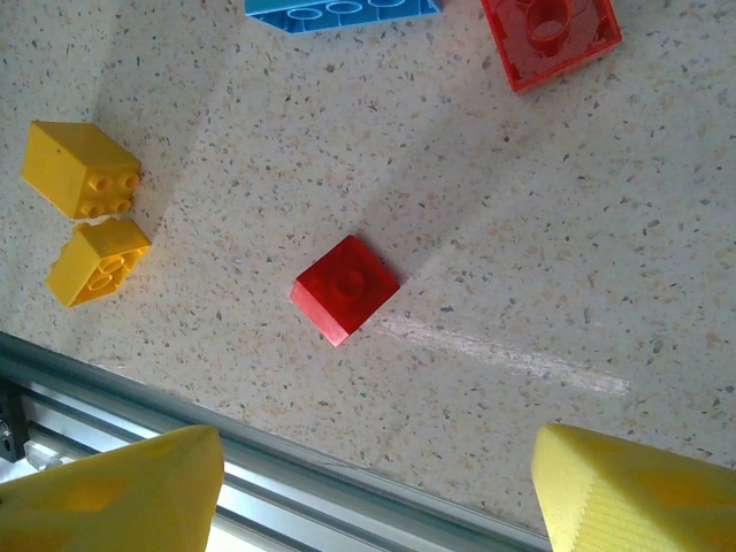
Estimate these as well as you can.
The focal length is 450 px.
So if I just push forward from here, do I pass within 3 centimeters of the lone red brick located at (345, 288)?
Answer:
Yes
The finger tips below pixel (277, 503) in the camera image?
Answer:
No
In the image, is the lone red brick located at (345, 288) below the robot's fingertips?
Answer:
No
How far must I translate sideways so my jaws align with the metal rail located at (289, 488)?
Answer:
4.9 centimeters to the left
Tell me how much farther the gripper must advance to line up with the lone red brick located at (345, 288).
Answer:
9.7 centimeters
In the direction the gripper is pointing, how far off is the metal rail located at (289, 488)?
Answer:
11.2 centimeters
